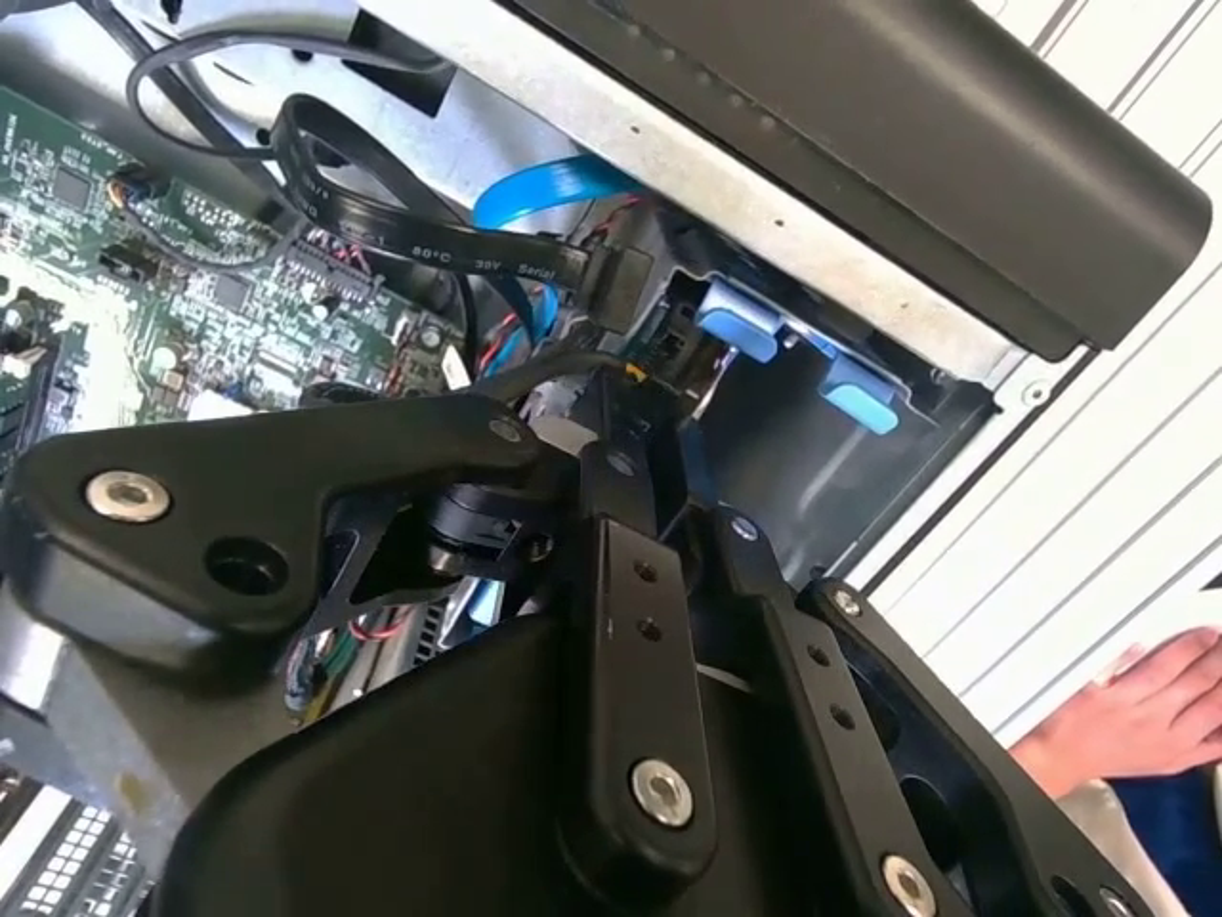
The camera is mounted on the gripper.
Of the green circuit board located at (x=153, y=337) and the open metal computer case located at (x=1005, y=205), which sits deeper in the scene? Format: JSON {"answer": "green circuit board"}
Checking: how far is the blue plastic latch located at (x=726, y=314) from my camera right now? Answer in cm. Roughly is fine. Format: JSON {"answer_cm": 14}
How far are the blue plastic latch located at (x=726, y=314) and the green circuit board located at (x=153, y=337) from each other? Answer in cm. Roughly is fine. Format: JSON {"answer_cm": 25}
